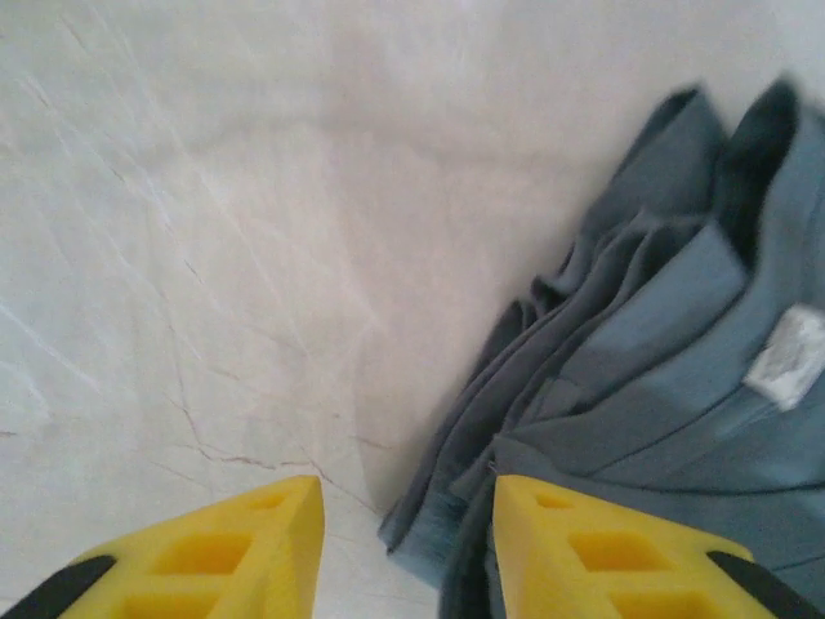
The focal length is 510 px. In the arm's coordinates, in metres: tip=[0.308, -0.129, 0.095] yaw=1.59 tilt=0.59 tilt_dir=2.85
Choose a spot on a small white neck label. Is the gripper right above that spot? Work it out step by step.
Small white neck label: pixel (789, 366)
Spot straight below the gripper: (360, 440)
Gap right in the image ≈ 0.116 m
Gap up in the image ≈ 0.024 m
Image right, in the arm's axes = (cos(yaw), sin(yaw)) = (cos(1.59), sin(1.59)) = (-0.019, 1.000)
Image up, in the arm's axes = (-sin(yaw), cos(yaw)) = (-1.000, -0.019)
Move = gap right × image right + gap up × image up = 0.116 × (-0.019, 1.000) + 0.024 × (-1.000, -0.019) = (-0.026, 0.116) m
Target = tip + move = (0.308, -0.129) + (-0.026, 0.116) = (0.282, -0.013) m
Length of the move = √((-0.026)² + 0.116²) = 0.119 m
Lined up (within 0.02 m)? 0.119 ≥ 0.02, so no
